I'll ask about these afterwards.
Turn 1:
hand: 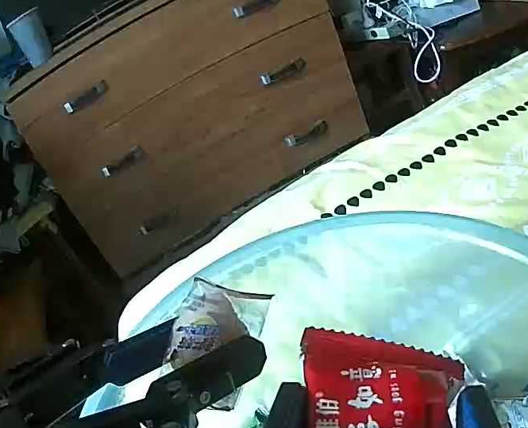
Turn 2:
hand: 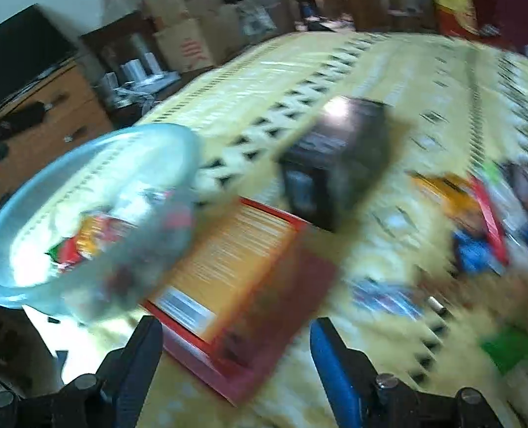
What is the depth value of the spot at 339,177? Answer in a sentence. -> The camera is 310 mm from the spot at 339,177.
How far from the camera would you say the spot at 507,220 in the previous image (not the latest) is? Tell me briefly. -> 440 mm.
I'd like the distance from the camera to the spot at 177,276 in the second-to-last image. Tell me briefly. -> 583 mm.
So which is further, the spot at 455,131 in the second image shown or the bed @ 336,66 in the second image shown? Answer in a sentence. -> The bed @ 336,66 in the second image shown is the farther one.
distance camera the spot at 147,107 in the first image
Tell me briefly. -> 1059 mm or so.
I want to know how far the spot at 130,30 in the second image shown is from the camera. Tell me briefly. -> About 1439 mm from the camera.
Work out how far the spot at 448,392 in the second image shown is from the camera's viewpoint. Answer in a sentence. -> The depth is 193 mm.
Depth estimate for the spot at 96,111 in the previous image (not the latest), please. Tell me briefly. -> 1027 mm or so.
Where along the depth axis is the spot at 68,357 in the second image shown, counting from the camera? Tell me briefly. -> 276 mm from the camera.
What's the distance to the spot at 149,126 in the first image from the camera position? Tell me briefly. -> 1080 mm or so.
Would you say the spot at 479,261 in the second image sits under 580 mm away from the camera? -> yes
